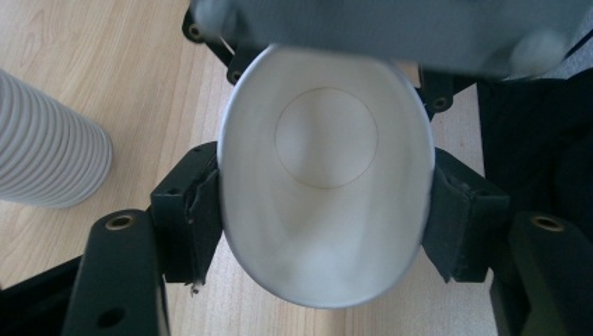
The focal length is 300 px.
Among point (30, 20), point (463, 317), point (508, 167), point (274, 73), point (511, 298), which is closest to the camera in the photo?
point (511, 298)

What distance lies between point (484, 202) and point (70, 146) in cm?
23.0

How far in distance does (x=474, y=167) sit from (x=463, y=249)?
0.15m

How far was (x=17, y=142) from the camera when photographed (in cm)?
16.6

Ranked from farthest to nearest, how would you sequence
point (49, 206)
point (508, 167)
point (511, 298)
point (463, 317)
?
point (508, 167), point (49, 206), point (463, 317), point (511, 298)

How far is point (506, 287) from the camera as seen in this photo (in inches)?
2.64

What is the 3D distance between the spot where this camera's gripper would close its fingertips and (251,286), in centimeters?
12.0

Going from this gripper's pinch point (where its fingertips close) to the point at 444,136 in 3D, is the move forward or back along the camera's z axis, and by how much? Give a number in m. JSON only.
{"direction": "forward", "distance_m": 0.100}

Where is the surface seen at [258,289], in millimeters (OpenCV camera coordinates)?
(-25, 78, 196)

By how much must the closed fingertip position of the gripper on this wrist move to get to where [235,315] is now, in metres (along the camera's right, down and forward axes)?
(-0.049, 0.092, 0.081)

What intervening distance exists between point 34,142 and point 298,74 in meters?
0.17

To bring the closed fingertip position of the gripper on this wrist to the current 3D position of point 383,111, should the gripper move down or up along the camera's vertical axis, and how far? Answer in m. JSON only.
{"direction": "up", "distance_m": 0.020}

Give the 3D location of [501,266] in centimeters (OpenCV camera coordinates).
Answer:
(4.8, 2.3, 7.0)

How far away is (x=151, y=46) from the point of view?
0.26 m

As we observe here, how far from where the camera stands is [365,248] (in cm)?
9.7

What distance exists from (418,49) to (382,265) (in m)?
0.06

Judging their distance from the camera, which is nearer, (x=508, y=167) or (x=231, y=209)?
(x=231, y=209)

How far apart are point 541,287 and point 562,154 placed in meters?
0.24

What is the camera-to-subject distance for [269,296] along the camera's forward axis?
194mm

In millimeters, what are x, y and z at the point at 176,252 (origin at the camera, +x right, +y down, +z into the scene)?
(-30, 21, 76)

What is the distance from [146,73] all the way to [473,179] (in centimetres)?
25.8

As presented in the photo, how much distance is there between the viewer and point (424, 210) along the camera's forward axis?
9.0 centimetres

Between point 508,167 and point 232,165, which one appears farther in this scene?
point 508,167

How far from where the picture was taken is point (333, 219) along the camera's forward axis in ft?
0.34

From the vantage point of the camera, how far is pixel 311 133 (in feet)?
0.34

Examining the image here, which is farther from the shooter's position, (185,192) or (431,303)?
(431,303)

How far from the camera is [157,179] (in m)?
0.23
